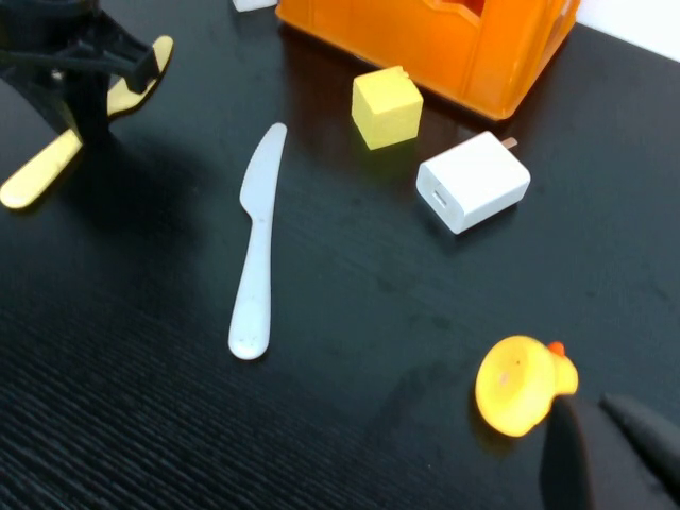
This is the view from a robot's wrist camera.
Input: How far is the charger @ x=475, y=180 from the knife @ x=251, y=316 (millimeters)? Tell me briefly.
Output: Roughly 163 mm.
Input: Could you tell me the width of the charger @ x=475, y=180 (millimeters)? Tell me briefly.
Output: Around 62 mm across.
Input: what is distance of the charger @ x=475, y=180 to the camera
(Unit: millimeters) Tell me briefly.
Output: Roughly 405 mm.
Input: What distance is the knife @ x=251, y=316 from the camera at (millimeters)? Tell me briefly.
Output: Somewhere near 380 mm.
